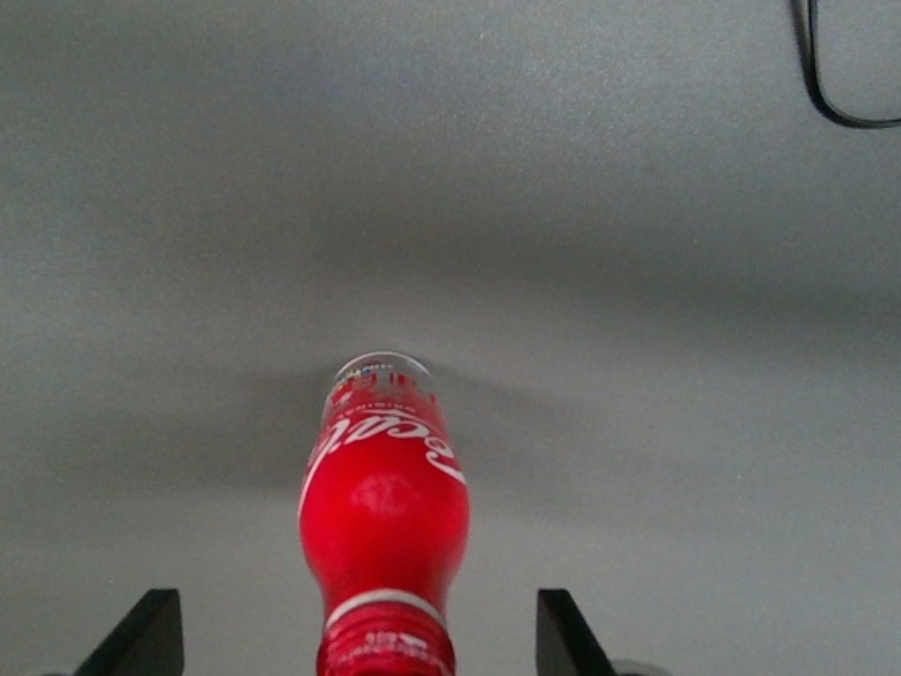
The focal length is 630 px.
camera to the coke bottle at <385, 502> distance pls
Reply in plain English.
The coke bottle at <385, 502> is at a depth of 15 cm.

